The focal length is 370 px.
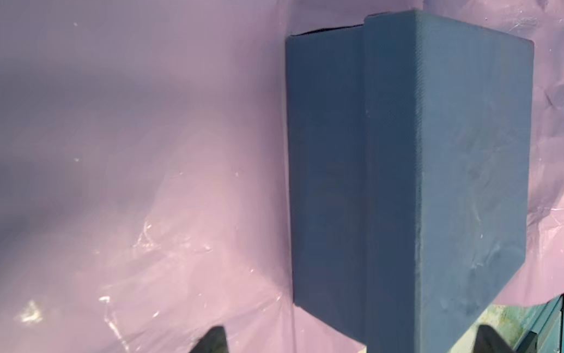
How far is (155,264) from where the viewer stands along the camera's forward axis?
0.492 feet

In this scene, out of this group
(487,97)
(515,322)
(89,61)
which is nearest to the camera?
(89,61)

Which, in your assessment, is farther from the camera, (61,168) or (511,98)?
(511,98)

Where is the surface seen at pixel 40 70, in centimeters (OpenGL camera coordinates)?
(-6.9, 3.0, -11.9)

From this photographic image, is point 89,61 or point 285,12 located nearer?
point 89,61

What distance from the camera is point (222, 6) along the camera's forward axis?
0.486ft

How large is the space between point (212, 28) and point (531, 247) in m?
0.244

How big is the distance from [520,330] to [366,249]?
476mm

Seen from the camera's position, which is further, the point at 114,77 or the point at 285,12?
the point at 285,12

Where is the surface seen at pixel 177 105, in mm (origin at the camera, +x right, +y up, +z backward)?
(-37, 26, -144)

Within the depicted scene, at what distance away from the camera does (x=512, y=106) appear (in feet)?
0.564

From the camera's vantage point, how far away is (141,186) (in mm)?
142

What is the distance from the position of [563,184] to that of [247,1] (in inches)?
9.01

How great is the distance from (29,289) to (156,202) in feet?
0.132

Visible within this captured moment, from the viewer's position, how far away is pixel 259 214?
0.176m

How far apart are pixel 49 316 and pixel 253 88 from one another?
100 millimetres

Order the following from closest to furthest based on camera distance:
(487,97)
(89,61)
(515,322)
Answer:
(89,61) → (487,97) → (515,322)

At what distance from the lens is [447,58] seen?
12.8 cm

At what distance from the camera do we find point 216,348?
9.7 cm

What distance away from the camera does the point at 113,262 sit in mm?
141

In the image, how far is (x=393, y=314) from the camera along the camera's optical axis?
141 mm

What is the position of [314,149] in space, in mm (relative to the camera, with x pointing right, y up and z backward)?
(16, 12, -163)

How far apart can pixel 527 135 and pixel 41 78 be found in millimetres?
219
